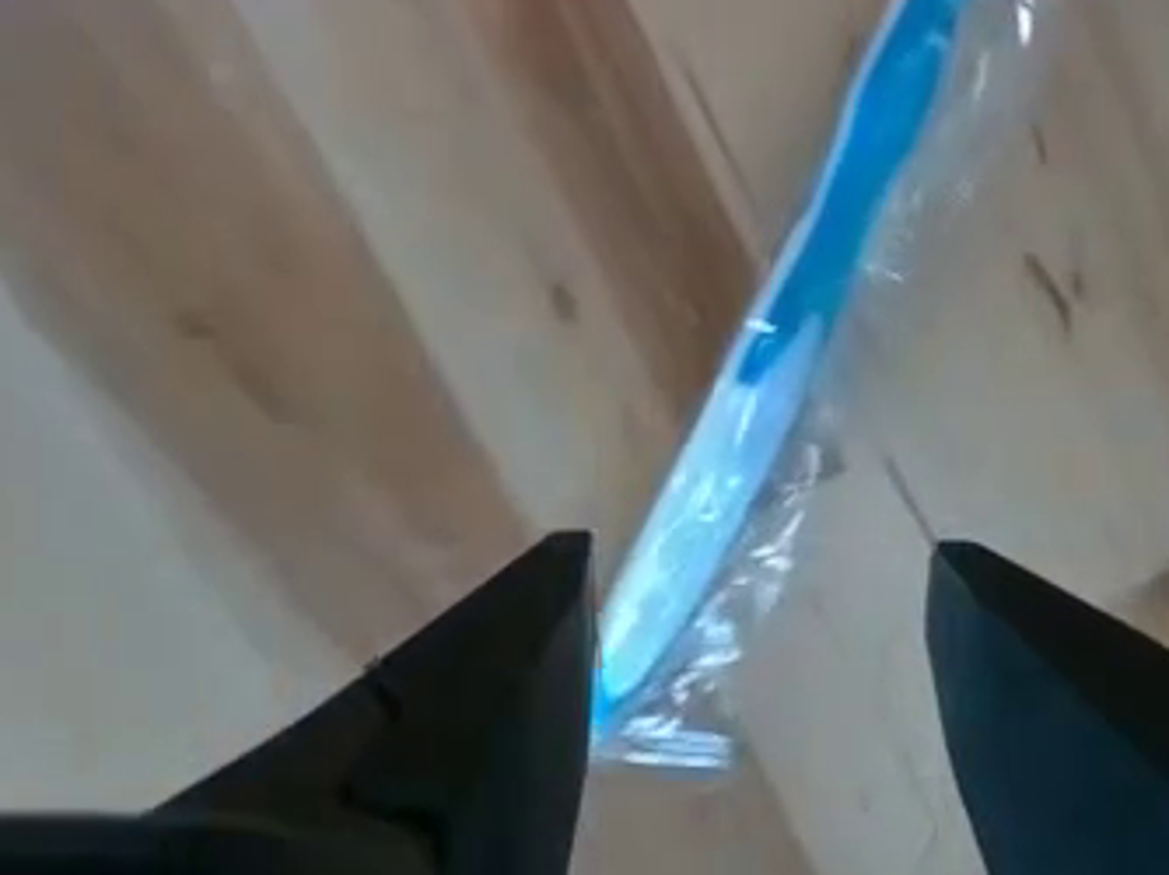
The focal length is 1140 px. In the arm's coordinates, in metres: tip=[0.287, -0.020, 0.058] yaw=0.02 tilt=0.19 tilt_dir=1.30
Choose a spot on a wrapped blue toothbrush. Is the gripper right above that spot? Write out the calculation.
Wrapped blue toothbrush: pixel (817, 299)
Spot straight below the gripper: (720, 486)
Offset right in the picture ~ 0.014 m
Offset up in the picture ~ 0.027 m
Picture right, in the arm's axes = (cos(yaw), sin(yaw)) = (cos(0.02), sin(0.02)) = (1.000, 0.020)
Picture up, in the arm's axes = (-sin(yaw), cos(yaw)) = (-0.020, 1.000)
Move = offset right * picture right + offset up * picture up = 0.014 * (1.000, 0.020) + 0.027 * (-0.020, 1.000) = (0.013, 0.027) m
Goal = tip + move = (0.287, -0.020) + (0.013, 0.027) = (0.300, 0.007) m
Distance to move = sqrt(0.013**2 + 0.027**2) = 0.030 m
Lined up (within 0.02 m)? 0.030 >= 0.02, so no
